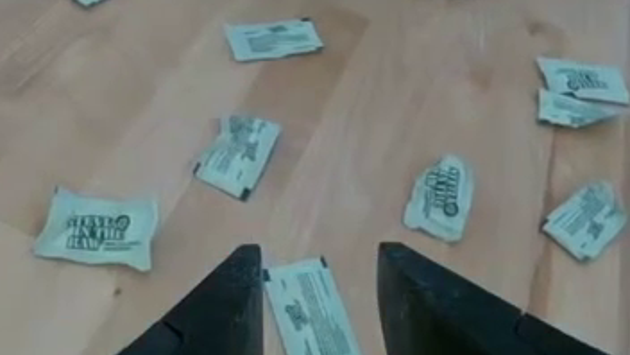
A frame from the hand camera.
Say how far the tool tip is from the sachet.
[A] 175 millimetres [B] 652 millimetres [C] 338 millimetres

A

